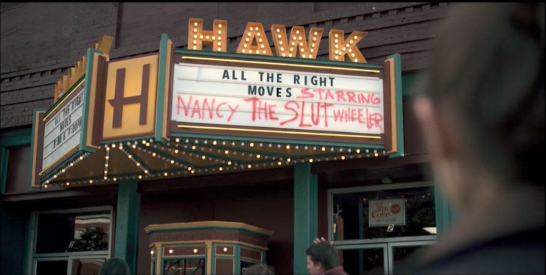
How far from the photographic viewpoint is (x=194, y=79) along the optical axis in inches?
362

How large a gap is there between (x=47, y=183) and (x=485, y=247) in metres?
11.8

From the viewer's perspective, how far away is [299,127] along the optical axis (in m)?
9.39

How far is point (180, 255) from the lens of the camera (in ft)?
35.0

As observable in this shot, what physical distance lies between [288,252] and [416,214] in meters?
2.14

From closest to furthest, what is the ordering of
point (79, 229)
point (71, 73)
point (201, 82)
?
point (201, 82) → point (71, 73) → point (79, 229)

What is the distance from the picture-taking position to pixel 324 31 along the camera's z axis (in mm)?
11141

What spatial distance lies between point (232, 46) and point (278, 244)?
10.7 feet

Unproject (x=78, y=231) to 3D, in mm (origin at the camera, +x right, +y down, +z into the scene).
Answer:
(-3583, 1737, 13414)

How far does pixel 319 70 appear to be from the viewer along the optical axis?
31.1 feet

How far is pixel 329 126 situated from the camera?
9430 millimetres

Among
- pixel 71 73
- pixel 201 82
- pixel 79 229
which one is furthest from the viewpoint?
pixel 79 229

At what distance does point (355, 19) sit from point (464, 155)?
10247mm

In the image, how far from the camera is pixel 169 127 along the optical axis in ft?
29.5

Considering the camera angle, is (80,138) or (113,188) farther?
(113,188)

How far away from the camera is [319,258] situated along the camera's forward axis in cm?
548

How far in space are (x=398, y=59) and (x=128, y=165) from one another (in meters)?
4.54

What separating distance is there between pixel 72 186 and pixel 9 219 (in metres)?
1.76

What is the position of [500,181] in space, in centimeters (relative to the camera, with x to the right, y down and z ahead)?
(28, 5, 89)

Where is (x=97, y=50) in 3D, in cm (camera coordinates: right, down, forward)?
(-236, -118, 978)

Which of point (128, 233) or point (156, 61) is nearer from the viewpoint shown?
point (156, 61)

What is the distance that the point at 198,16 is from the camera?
12.6 m

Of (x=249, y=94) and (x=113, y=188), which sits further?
(x=113, y=188)
